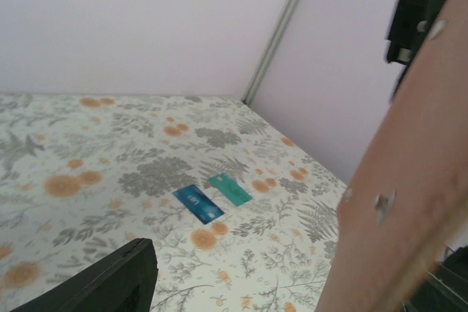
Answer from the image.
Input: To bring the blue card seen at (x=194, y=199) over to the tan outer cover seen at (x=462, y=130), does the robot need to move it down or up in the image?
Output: up
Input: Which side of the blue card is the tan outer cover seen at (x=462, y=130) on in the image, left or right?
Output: right
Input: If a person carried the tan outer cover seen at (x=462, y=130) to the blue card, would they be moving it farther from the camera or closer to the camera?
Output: farther
